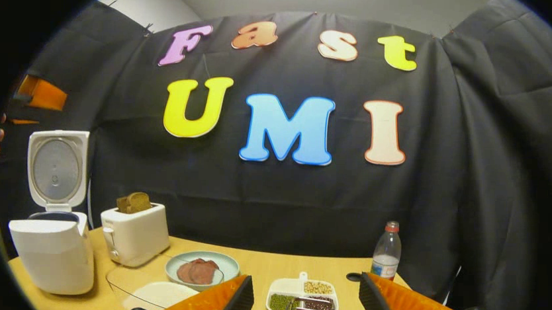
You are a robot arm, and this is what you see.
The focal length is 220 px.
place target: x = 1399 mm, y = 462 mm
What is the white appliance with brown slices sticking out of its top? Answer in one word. Toaster
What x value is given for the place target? 1399 mm
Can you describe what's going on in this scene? A light wooden table is set with kitchen items and food in front of a black cloth backdrop. Large colorful letters on the cloth spell out "Fast UMI". Parts of a gripper reach in from the bottom edge of the view.
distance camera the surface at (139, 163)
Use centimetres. about 82.3 centimeters
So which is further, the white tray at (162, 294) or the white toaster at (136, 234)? the white toaster
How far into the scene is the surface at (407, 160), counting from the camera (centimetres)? about 72.4 centimeters
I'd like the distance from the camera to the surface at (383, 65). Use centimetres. about 83.2 centimeters
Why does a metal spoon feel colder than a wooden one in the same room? Metal conducts heat away from your hand faster than wood does, so it feels colder even at the same temperature.
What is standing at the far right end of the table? It is a clear plastic bottle with a reddish cap.
